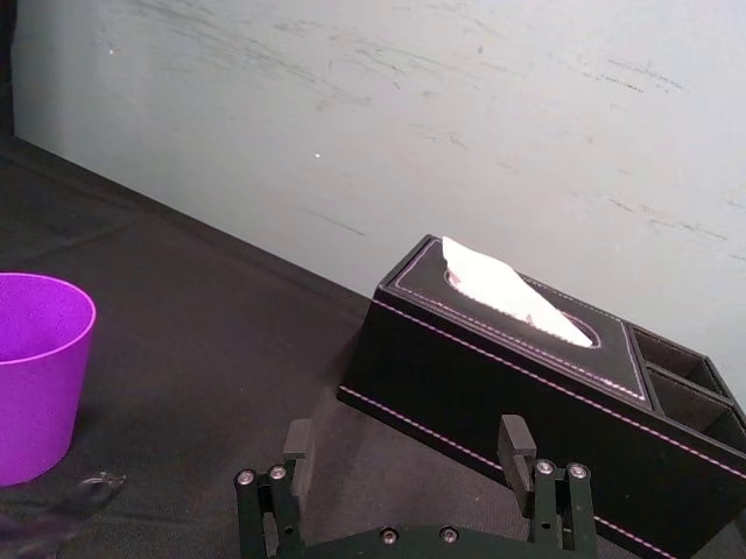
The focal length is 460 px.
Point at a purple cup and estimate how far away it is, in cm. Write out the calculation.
Pixel: (48, 315)
Edge pixels: (47, 277), (47, 469)
Apparent span = 469 - 277 = 192 px
Real span: about 9.1 cm
Distance from the camera = focal length * real span / apparent span = 460 * 9.1 / 192 = 21.8 cm
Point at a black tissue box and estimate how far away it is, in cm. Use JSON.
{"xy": [635, 407], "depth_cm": 25.0}
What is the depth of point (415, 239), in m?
0.683
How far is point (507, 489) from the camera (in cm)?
29.8
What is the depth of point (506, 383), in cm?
27.1
